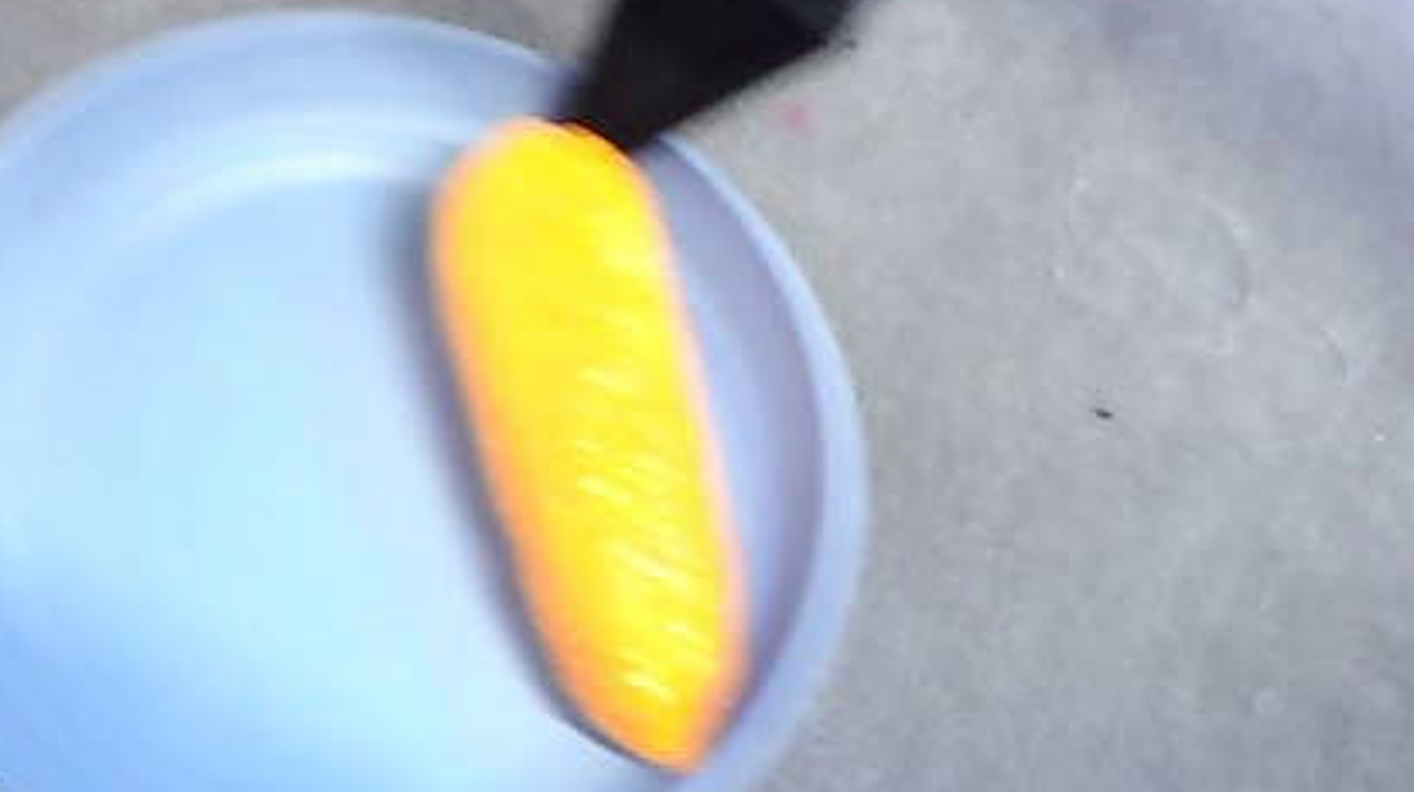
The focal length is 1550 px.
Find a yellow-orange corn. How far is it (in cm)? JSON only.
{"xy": [565, 329], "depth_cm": 30.6}
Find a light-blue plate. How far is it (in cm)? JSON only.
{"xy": [179, 564], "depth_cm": 32.1}
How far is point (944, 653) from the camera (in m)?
0.427
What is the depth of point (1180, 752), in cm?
42.3
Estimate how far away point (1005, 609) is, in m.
0.435
